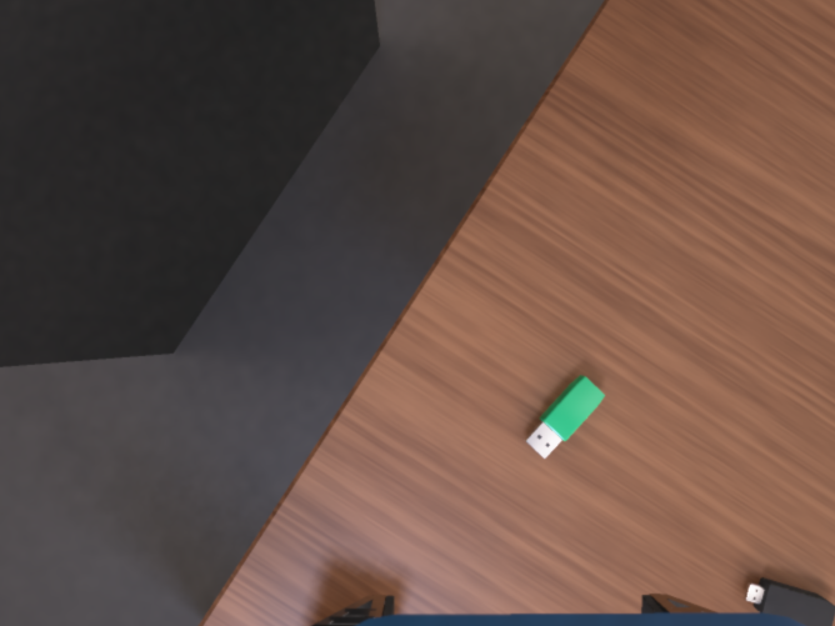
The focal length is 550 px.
<question>For the next grasp on the plug at <791, 604>, shift left or shift right?</question>
<answer>Right.</answer>
<question>How far to the side of the end effector does the plug at <564, 415> lie?</question>
<answer>40 millimetres to the right.</answer>
<question>How far away is the spot at pixel <700, 193> from the hand's fingertips?</question>
<answer>212 millimetres.</answer>
<question>aim check on the spot at pixel <500, 539>, tolerance 47 millimetres</question>
<answer>Yep.</answer>
<question>Is the plug at <564, 415> beyond where the jaws end up after a 58 millimetres advance along their pointing direction?</question>
<answer>Yep.</answer>
<question>What's the along-axis gap between the gripper tips and the plug at <791, 604>?</question>
<answer>114 millimetres.</answer>
<question>With 90 millimetres more along my pointing direction, would I still be short of the spot at pixel <500, 539>?</question>
<answer>Yep.</answer>
